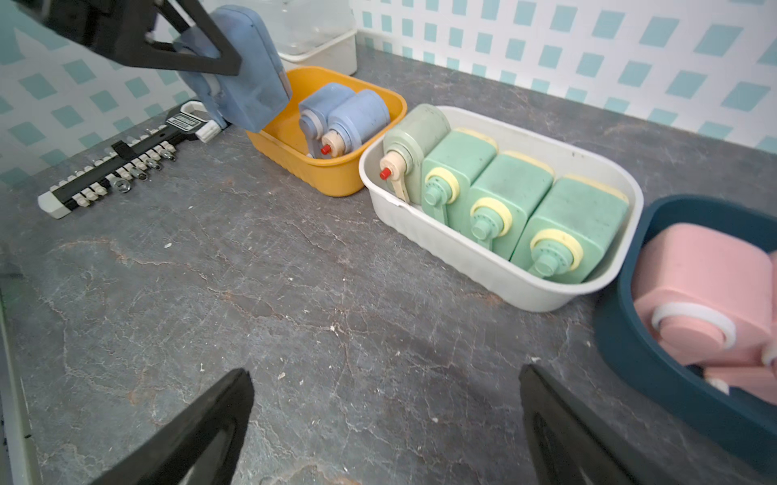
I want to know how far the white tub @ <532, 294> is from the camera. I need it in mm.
Somewhere near 212 millimeters.
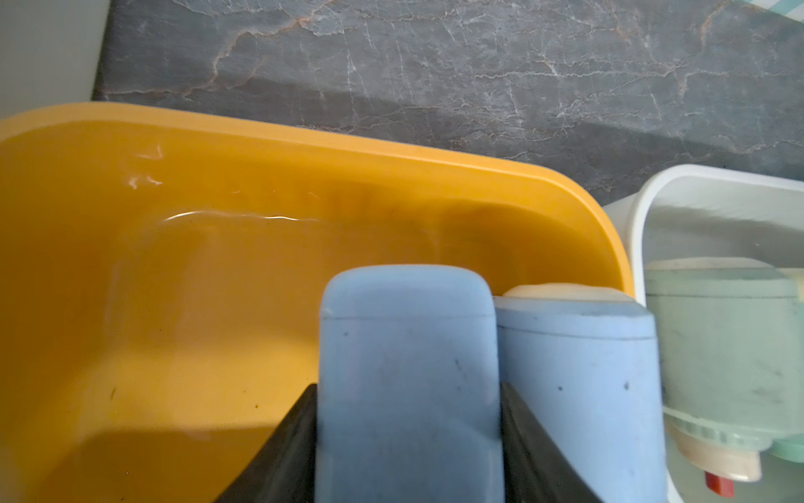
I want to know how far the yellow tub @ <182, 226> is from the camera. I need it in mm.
Somewhere near 139 millimeters.
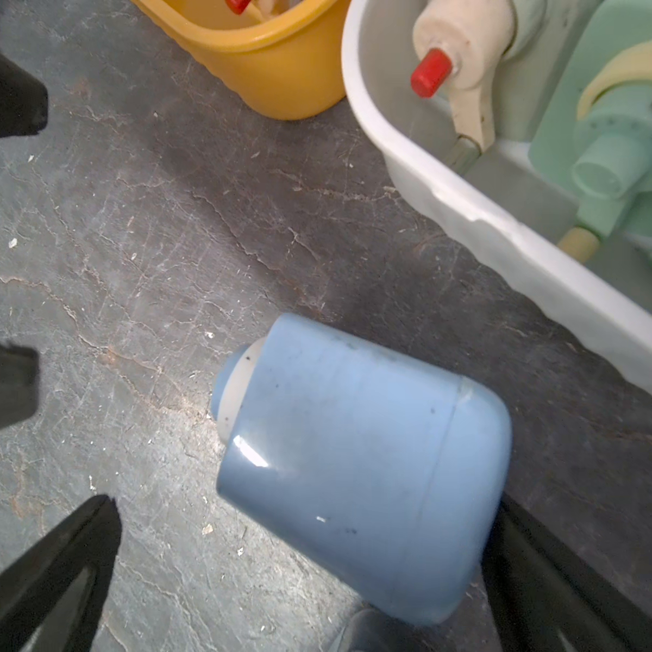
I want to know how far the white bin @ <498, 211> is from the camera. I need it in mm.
Somewhere near 97 millimeters.
